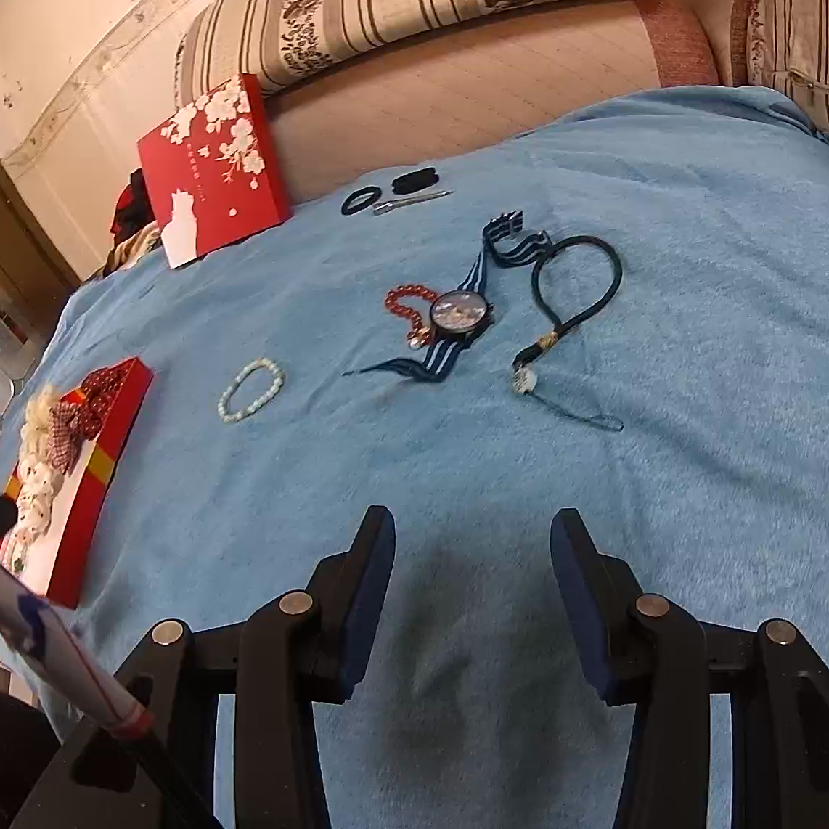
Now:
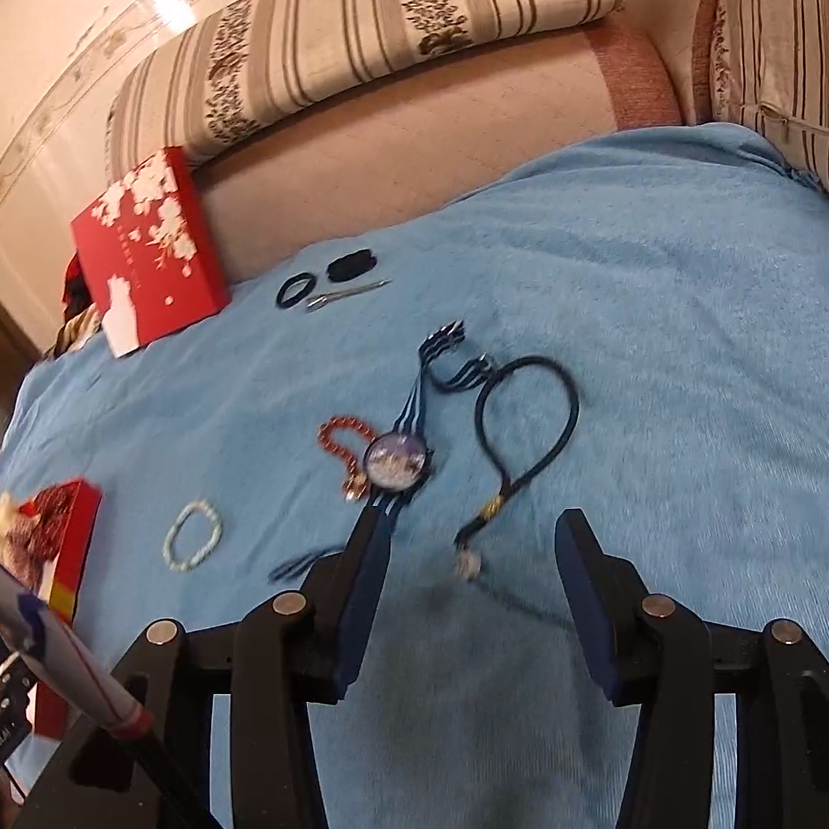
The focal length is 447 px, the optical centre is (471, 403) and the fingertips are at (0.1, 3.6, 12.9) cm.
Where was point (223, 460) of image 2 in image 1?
[290, 324]
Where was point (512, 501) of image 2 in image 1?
[564, 338]
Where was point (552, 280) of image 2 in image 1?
[600, 191]
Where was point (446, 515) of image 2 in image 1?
[504, 352]
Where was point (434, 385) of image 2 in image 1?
[495, 259]
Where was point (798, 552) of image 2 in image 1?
[816, 389]
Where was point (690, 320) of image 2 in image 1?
[718, 220]
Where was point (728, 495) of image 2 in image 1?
[752, 344]
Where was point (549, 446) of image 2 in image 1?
[596, 299]
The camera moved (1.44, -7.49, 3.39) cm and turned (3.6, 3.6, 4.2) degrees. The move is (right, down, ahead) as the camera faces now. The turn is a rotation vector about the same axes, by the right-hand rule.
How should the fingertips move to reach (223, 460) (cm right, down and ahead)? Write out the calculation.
In image 1: (290, 324)
Lens distortion: too large to triangulate
Estimated depth ≈ 30.7 cm
Right of the camera ≈ -19.2 cm
Down from the camera ≈ 4.4 cm
From the fingertips = (right, down, depth) − fingertips = (-19.2, 4.4, 30.7) − (0.1, 3.6, 12.9) = (-19.3, 0.8, 17.8) cm
If I closed now, would that point be between the fingertips? no
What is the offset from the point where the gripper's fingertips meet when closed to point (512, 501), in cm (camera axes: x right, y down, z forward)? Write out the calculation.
In image 1: (564, 338)
Lens distortion: small
Without the rotation = (564, 338) rotated by (-3.6, -3.6, -4.2) degrees = (531, 361)
Disparity in y = 361 − 501 = -140 px
Pixels from centre = 361 − 403 = -42 px
Depth = (focal length × move down − pixels from centre × move ahead) ÷ disparity = (447 × (-7.49) − (-42) × 3.39) ÷ (-140) = (-3348.03 − (-142.38)) ÷ (-140) = -3205.65 ÷ (-140) = 22.9 cm
Right of the camera = (x − centre x) × depth ÷ focal length = (512 − 471) × 22.9 ÷ 447 = 2.1 cm
Down from the camera = (y − centre y) × depth ÷ focal length = (501 − 403) × 22.9 ÷ 447 = 5.0 cm
From the fingertips = (right, down, depth) − fingertips = (2.1, 5.0, 22.9) − (0.1, 3.6, 12.9) = (2.0, 1.4, 10.0) cm
If I closed now, would that point be between the fingertips? no
